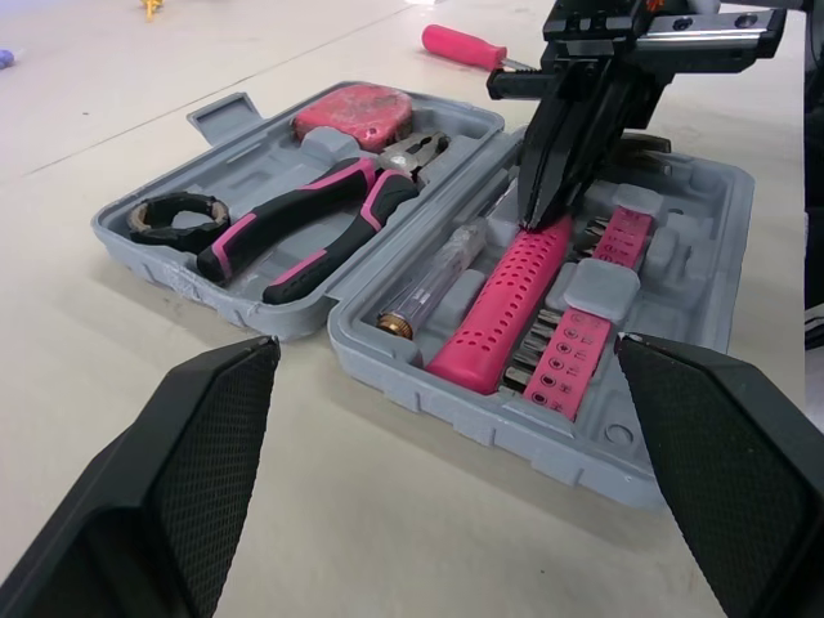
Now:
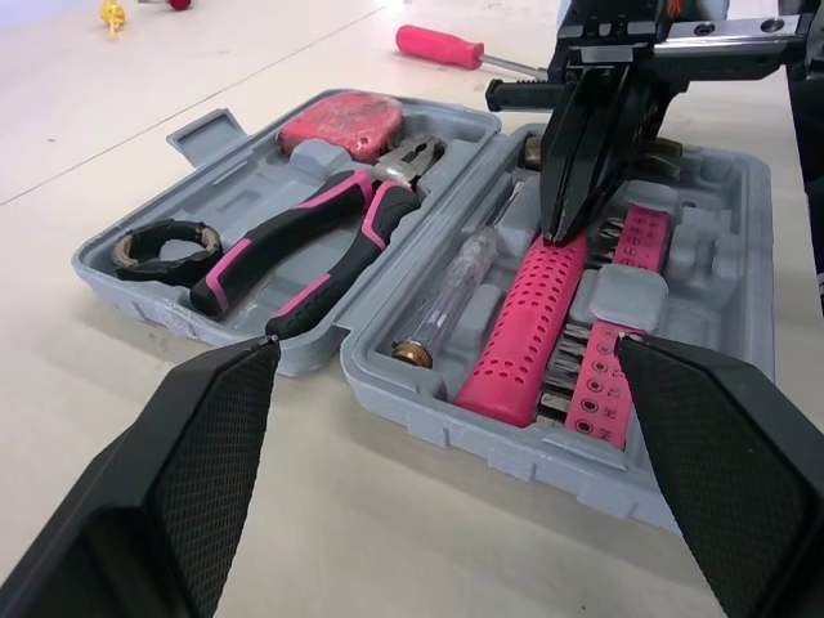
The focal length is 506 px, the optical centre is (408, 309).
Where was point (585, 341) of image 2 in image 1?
[555, 326]
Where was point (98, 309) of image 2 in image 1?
[113, 269]
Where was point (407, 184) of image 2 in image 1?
[408, 174]
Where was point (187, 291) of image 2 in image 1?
[194, 257]
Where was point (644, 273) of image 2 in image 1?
[620, 269]
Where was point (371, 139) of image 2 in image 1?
[379, 130]
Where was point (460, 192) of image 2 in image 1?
[457, 184]
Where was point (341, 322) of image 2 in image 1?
[332, 293]
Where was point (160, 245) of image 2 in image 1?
[173, 215]
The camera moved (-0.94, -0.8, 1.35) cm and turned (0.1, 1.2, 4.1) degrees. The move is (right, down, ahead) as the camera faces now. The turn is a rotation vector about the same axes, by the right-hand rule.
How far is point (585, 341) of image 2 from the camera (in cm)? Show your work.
In image 1: (555, 326)
Lens distortion: small
Without the rotation = (555, 326) rotated by (-0.1, -1.2, -4.1) degrees = (544, 317)
Shift in x = 544 - 585 = -41 px
Pixels from centre = 544 - 408 = 136 px
Depth = (focal length * move right - pixels from centre * move ahead) / shift = (506 * (-0.94) - 136 * 1.35) / (-41) = (-475.64 - 183.6) / (-41) = -659.24 / (-41) = 16.1 cm
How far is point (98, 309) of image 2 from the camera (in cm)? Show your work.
In image 1: (113, 269)
Lens distortion: small
Without the rotation = (113, 269) rotated by (-0.1, -1.2, -4.1) degrees = (97, 291)
Shift in y = 291 - 309 = -18 px
Pixels from centre = 291 - 309 = -18 px
Depth = (focal length * move down - pixels from centre * move ahead) / shift = (506 * (-0.8) - (-18) * 1.35) / (-18) = (-404.8 - (-24.3)) / (-18) = -380.5 / (-18) = 21.1 cm
